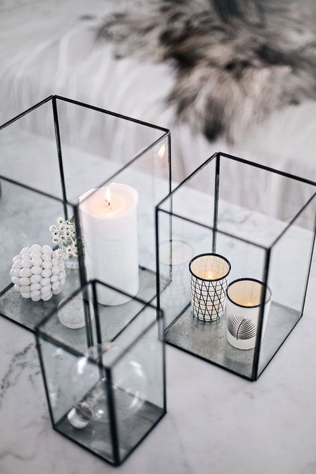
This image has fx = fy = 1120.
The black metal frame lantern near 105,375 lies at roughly 4.0 feet from the camera.
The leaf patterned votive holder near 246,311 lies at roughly 4.4 feet from the camera.
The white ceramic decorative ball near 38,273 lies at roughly 4.7 feet from the camera.
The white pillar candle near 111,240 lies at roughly 4.6 feet from the camera.
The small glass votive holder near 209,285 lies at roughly 4.6 feet from the camera.
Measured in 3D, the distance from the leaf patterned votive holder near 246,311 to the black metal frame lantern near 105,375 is 0.7 feet.
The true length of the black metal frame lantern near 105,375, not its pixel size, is 0.7 feet.
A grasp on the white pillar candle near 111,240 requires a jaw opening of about 0.2 feet.
